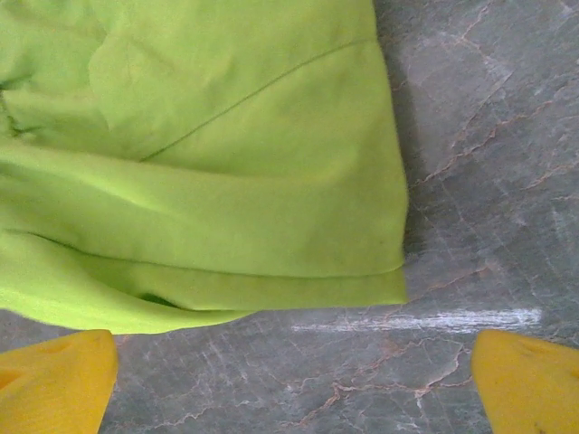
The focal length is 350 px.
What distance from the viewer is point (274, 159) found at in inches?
6.92

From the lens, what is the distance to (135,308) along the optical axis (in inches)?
7.19

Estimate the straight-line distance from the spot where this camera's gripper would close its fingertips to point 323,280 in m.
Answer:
0.08

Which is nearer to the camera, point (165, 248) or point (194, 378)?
point (165, 248)

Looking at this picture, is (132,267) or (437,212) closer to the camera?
(437,212)

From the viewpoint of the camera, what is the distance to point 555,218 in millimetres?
142

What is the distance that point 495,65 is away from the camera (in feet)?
0.46

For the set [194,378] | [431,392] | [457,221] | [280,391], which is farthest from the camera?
[194,378]

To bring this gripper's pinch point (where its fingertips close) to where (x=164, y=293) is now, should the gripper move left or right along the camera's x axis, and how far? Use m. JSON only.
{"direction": "left", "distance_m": 0.066}

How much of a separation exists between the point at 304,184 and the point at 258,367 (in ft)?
0.45

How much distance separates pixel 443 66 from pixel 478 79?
0.01 m

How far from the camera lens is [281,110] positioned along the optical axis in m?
0.17

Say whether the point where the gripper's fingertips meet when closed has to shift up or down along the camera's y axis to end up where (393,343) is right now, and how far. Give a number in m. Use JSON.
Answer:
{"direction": "down", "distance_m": 0.033}

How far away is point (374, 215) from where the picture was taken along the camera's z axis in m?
0.17

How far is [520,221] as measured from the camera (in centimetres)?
14.8

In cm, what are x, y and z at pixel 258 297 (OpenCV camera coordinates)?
(-1.7, 4.0, 17.1)

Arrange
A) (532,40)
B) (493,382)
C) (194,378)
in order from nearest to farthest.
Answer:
(493,382) → (532,40) → (194,378)

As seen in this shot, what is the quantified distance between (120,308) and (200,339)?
3.43 inches

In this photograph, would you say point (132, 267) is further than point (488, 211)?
Yes

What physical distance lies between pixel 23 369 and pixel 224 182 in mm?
117

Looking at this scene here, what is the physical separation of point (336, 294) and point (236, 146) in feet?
0.30

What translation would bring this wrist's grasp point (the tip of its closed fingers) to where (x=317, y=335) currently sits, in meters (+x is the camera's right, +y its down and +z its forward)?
(0.014, 0.037, 0.115)

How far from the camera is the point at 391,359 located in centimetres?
18.9

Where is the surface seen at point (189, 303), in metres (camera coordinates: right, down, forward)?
(-0.052, 0.044, 0.175)

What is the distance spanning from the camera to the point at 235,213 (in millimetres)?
173

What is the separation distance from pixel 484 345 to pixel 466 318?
87mm

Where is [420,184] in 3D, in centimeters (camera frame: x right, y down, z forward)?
(5.9, -1.4, 16.4)
